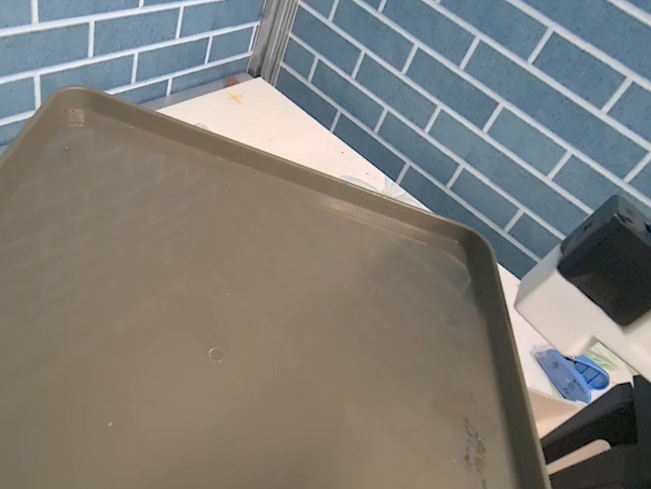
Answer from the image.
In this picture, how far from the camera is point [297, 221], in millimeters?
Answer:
From where the picture was taken, point [297, 221] is about 203mm away.
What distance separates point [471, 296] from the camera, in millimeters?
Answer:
Point [471, 296] is at a depth of 215mm.
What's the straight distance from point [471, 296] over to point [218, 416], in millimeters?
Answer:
Straight-line distance, point [471, 296] to point [218, 416]: 123mm.
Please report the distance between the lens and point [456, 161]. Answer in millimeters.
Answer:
The camera depth at point [456, 161] is 682mm.
